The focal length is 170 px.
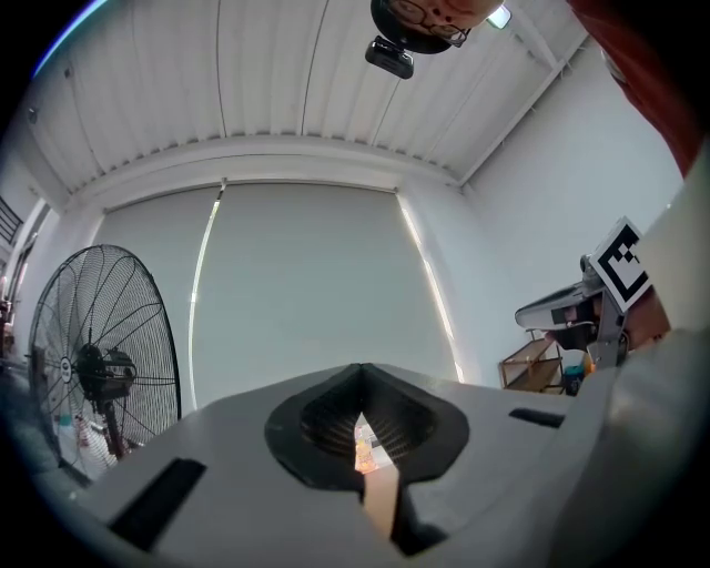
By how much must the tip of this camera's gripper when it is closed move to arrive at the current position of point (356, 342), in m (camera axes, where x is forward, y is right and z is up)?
(0.882, -0.004, -0.317)

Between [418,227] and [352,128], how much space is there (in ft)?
3.881

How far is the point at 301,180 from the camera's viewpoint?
4.560 feet

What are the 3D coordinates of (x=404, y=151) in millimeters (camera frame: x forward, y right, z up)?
(1604, 552, 1492)

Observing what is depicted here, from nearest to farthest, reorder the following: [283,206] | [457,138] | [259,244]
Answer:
[259,244]
[283,206]
[457,138]

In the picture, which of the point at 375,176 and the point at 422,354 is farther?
the point at 375,176

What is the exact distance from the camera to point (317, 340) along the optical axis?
93.3 centimetres

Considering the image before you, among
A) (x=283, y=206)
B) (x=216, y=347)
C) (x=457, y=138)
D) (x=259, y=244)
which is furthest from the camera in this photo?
(x=457, y=138)

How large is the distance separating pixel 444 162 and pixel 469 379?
2.423 meters

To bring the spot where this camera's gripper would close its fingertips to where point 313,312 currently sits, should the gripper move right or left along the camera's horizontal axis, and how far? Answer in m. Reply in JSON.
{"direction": "left", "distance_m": 0.265}

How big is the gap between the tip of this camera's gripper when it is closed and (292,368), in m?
0.911

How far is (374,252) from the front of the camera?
51.52 inches

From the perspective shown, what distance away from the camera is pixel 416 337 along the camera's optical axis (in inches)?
44.09

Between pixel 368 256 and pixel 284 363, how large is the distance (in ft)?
3.021

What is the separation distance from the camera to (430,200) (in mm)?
1553

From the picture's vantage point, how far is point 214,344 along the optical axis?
748mm

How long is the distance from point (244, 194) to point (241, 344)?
47.06 inches

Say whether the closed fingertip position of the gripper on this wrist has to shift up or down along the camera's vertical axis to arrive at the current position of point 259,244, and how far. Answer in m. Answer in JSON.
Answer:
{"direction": "up", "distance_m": 0.310}

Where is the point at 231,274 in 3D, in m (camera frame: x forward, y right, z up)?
(0.924, -0.789, 0.045)

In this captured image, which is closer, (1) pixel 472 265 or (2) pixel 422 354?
(2) pixel 422 354

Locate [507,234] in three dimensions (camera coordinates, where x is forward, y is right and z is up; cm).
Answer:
(150.6, 173.4, 54.0)

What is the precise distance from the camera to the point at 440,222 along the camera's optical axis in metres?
1.440

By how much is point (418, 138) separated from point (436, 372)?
89.30 inches

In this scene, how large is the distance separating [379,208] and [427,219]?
0.467 meters

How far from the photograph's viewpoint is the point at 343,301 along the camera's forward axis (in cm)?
107.4

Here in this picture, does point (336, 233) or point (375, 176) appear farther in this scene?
point (375, 176)

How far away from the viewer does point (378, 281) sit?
3.979 feet
